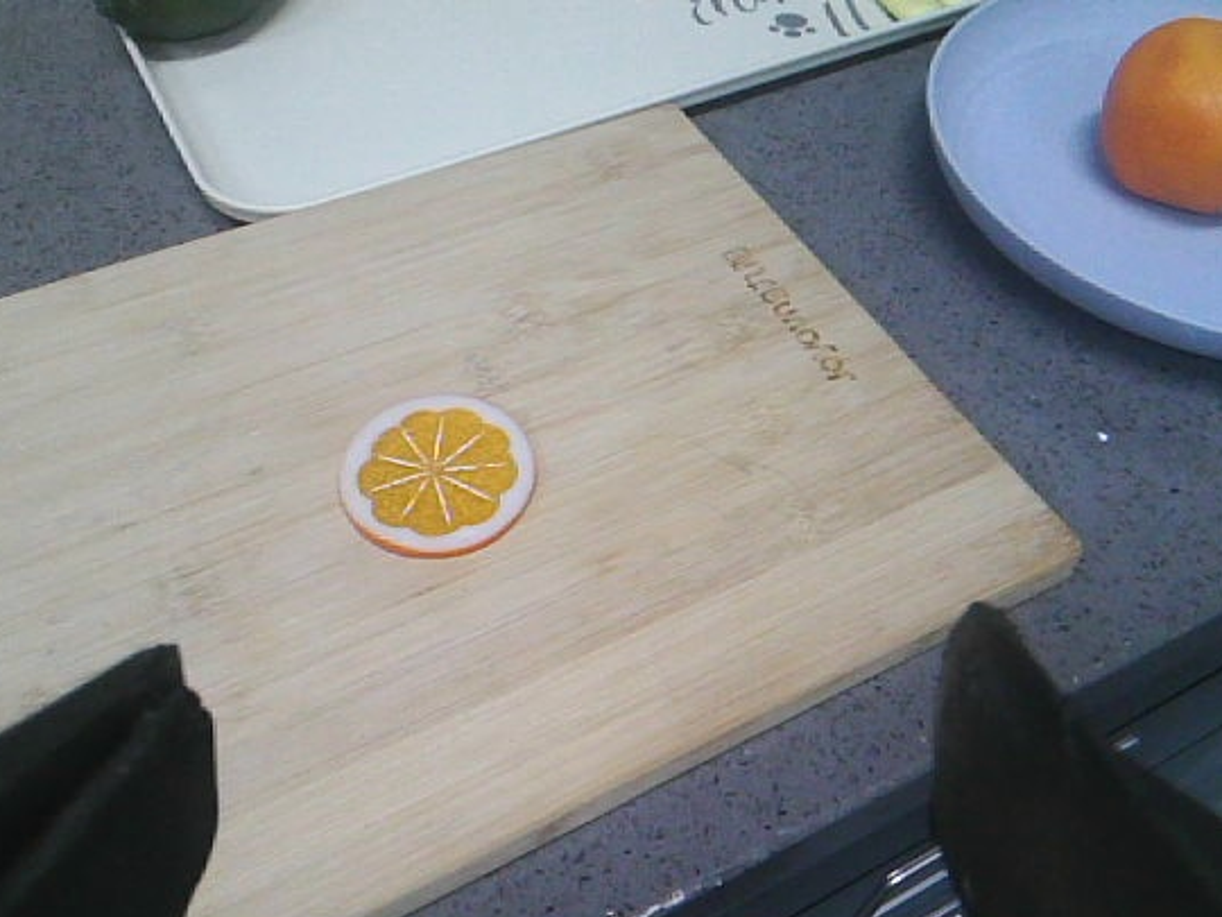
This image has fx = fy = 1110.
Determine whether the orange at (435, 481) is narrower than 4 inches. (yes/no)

Yes

